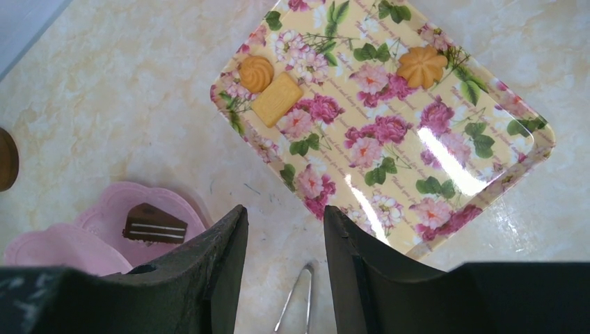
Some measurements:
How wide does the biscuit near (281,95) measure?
around 0.03 meters
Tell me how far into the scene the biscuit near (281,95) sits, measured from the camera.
around 0.33 meters
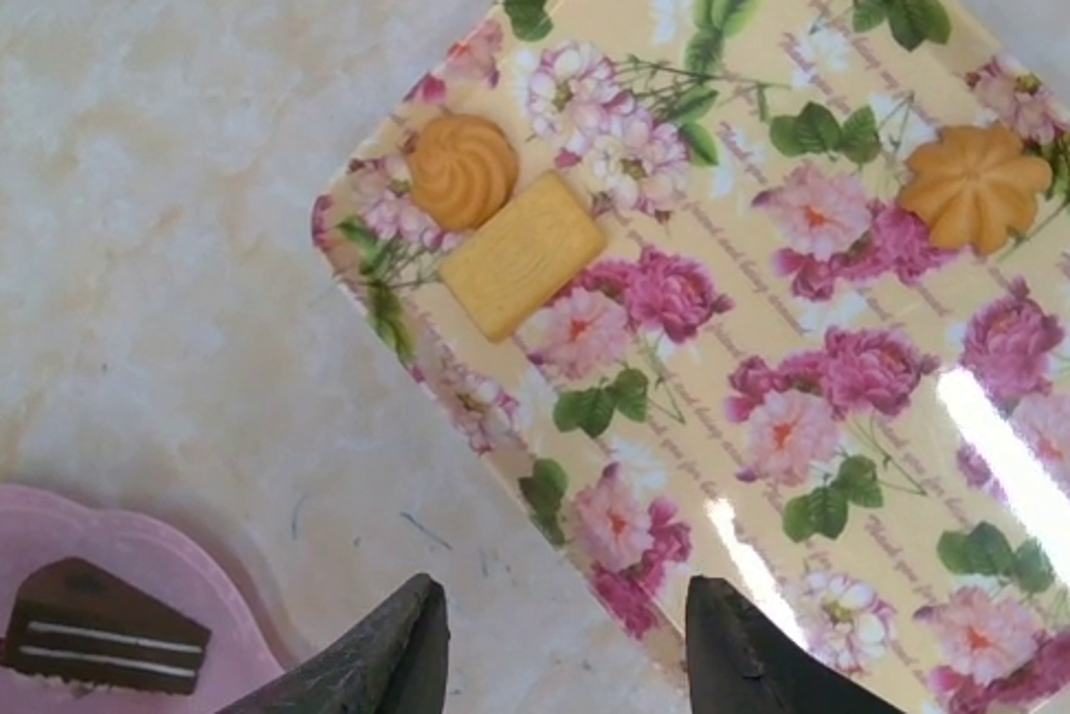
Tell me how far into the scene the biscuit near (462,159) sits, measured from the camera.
around 0.34 meters
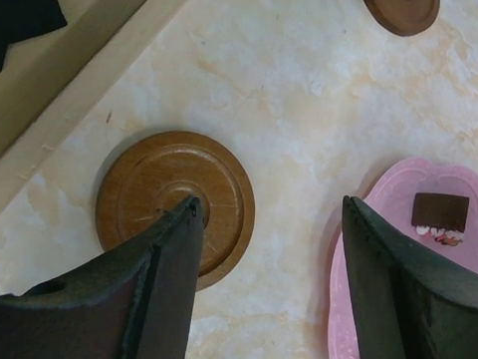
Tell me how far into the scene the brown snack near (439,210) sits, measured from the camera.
around 0.39 meters
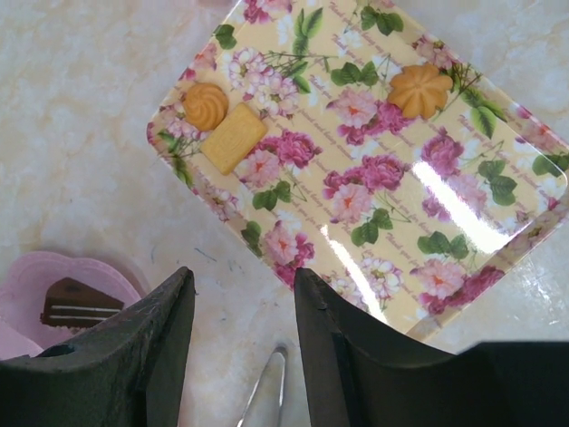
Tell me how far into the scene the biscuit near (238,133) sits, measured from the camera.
around 0.33 meters
